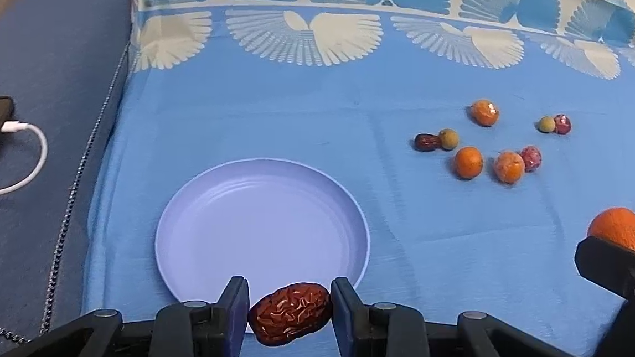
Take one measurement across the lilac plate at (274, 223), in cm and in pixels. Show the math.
Physical size ≈ 20.3 cm
Opposite edges: (155, 248), (361, 211)
Size in the image = √((361 − 155)² + (248 − 211)²) = 209 px
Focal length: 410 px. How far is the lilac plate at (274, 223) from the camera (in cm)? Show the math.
Depth = focal length × physical size / size in the image = 410 × 20.3 / 209 = 39.8 cm
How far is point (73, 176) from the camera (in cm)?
38.7
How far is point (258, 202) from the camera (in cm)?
42.8
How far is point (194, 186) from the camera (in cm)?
41.9
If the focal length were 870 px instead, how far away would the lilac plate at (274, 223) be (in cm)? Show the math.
Depth = focal length × physical size / size in the image = 870 × 20.3 / 209 = 84.5 cm
